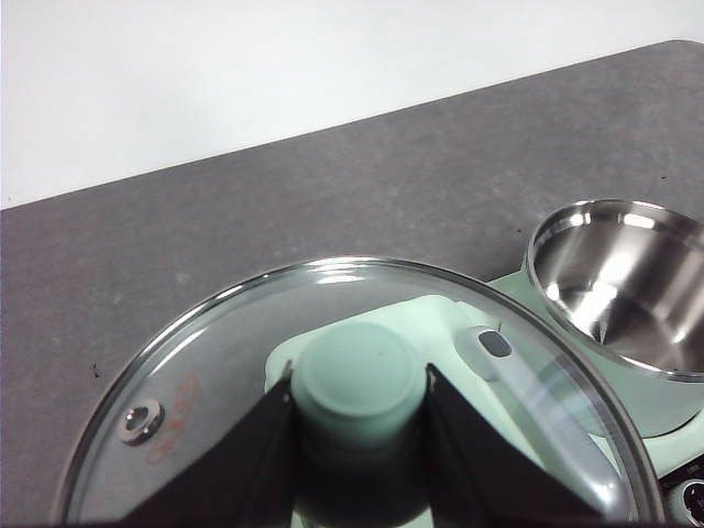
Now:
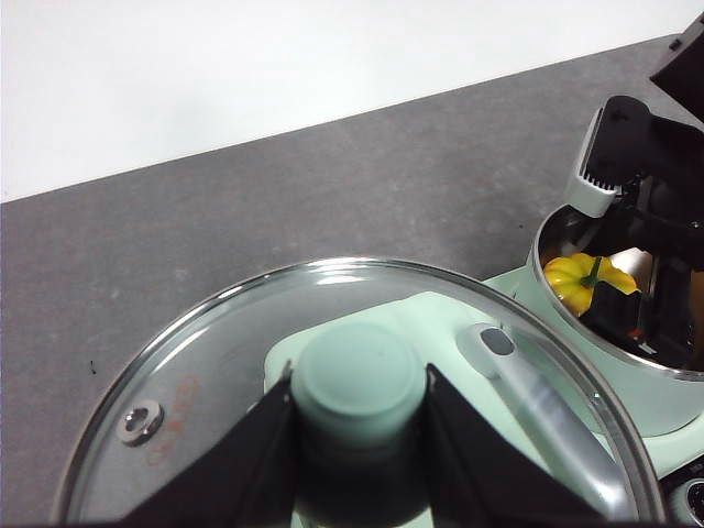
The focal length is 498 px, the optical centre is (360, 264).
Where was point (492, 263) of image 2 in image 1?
[490, 267]
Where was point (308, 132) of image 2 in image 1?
[308, 138]
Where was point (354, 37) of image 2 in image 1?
[354, 45]
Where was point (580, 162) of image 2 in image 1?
moved
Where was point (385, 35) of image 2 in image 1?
[384, 43]
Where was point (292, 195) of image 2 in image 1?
[292, 200]
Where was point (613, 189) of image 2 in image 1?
moved
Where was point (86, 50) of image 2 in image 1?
[89, 58]
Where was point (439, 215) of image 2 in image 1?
[438, 219]
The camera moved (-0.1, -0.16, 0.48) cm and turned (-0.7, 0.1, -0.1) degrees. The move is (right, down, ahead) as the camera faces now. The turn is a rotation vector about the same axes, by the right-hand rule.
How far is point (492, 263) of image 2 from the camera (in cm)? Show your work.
Same point in image 1: (490, 267)
Lens distortion: small
Corrected for the turn = (490, 267) rotated by (0.7, -0.1, 0.1) degrees = (489, 261)
Parallax in x = 489 - 492 = -3 px, too small to triangulate
Estimated depth: about 52.6 cm
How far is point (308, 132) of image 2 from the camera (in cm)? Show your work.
Same point in image 1: (308, 138)
Lens distortion: small
Corrected for the turn = (308, 138) rotated by (0.7, -0.1, 0.1) degrees = (307, 131)
Parallax in x = 307 - 308 = -1 px, too small to triangulate
Estimated depth: about 69.1 cm
